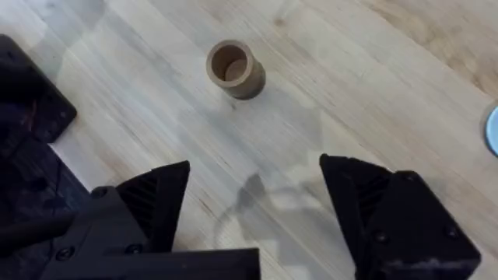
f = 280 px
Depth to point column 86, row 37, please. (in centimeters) approx. 44.4 cm
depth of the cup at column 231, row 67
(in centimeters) approx. 38.3 cm
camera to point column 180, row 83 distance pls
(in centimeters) approx. 40.7 cm
